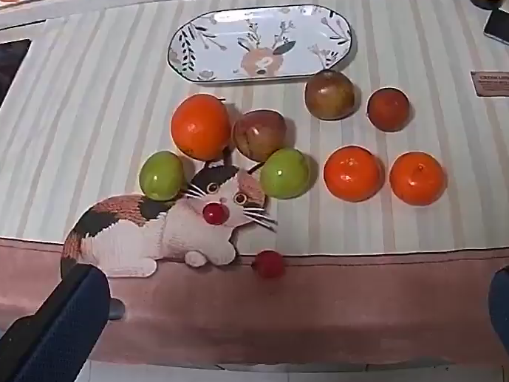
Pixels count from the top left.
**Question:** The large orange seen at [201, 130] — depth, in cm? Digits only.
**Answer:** 54.7

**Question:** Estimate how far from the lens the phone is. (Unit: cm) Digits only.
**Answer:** 68.8

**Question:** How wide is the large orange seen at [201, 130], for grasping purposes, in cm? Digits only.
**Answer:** 7.3

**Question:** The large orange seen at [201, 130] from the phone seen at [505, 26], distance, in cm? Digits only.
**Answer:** 51.1

